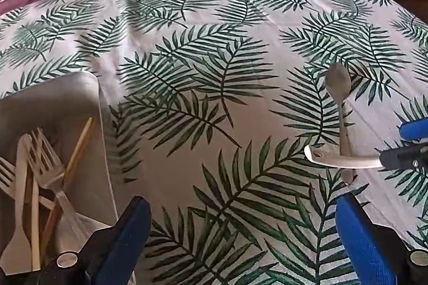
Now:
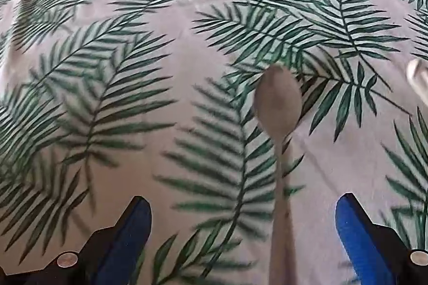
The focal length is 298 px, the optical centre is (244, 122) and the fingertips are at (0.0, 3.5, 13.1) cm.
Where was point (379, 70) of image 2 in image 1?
[392, 76]
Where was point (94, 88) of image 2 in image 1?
[218, 63]
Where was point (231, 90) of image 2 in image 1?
[309, 75]
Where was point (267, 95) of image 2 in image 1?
[333, 77]
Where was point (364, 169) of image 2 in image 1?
[384, 120]
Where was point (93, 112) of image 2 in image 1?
[222, 75]
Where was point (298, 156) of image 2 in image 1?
[349, 109]
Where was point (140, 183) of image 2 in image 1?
[263, 114]
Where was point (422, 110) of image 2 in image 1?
[417, 99]
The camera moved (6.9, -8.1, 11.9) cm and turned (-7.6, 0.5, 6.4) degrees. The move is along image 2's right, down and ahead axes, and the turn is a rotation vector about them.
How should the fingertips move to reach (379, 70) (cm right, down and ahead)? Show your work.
In image 1: (392, 76)
Lens distortion: too large to triangulate
Depth by eye ≈ 20.0 cm
Right of the camera ≈ 9.9 cm
Down from the camera ≈ -3.8 cm
From the fingertips = (right, down, depth) - fingertips = (9.9, -3.8, 20.0) - (0.0, 3.5, 13.1) = (9.9, -7.3, 6.9) cm
Is that point where the fingertips would close? no
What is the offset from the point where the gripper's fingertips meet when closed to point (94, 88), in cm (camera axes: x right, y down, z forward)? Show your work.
In image 1: (218, 63)
Lens distortion: too large to triangulate
Depth by eye ≈ 19.8 cm
Right of the camera ≈ -11.0 cm
Down from the camera ≈ -2.5 cm
From the fingertips = (right, down, depth) - fingertips = (-11.0, -2.5, 19.8) - (0.0, 3.5, 13.1) = (-11.0, -6.0, 6.7) cm
Is that point where the fingertips would close? no
